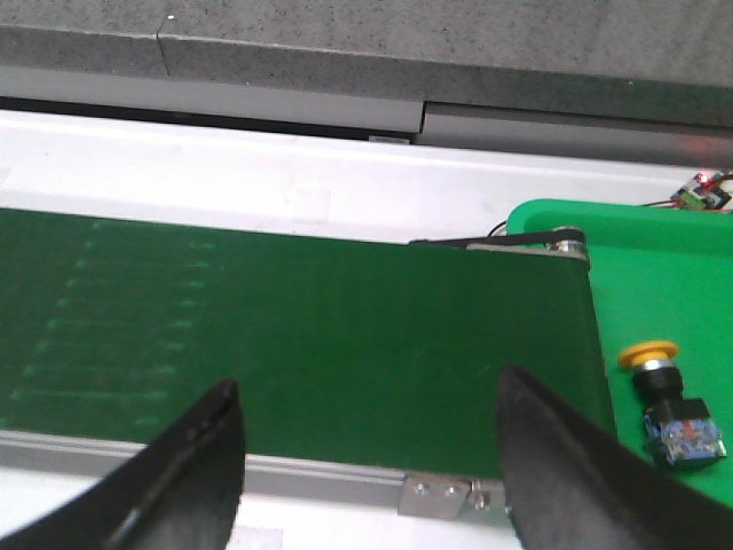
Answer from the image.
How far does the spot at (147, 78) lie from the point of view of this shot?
48.7 centimetres
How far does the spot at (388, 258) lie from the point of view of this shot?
35.7 centimetres
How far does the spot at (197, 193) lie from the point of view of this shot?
48.1 centimetres
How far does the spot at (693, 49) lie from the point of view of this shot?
46.5 centimetres
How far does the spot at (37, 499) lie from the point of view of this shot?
33.3 centimetres
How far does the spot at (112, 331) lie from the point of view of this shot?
31.9 centimetres
